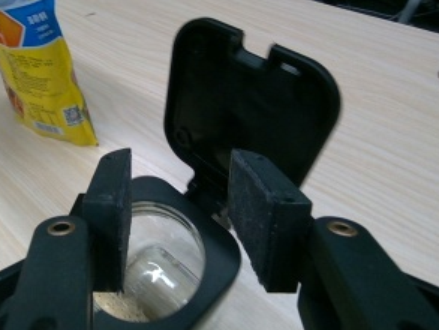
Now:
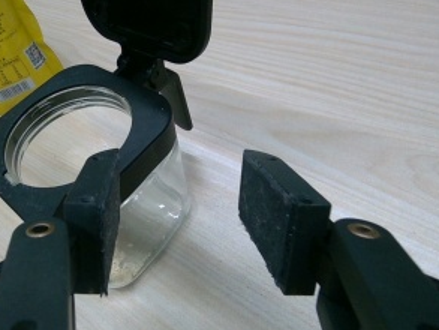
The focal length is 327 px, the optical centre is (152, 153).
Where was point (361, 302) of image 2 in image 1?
on the gripper
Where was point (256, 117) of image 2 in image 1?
hidden
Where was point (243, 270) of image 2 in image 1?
out of view
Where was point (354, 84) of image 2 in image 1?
[373, 199]
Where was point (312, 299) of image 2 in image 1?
out of view
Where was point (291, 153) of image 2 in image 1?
hidden
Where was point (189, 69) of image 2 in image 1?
hidden
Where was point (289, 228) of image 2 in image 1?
on the gripper
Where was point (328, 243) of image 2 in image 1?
on the gripper
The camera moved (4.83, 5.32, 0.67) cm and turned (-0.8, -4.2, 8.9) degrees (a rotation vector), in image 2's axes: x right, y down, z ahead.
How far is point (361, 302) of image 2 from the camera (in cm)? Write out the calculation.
In image 1: it moves with the camera, so can't triangulate
Depth by eye ≈ 5.4 cm
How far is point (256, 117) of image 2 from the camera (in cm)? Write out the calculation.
In image 1: hidden, so can't triangulate
Depth by eye ≈ 23.0 cm
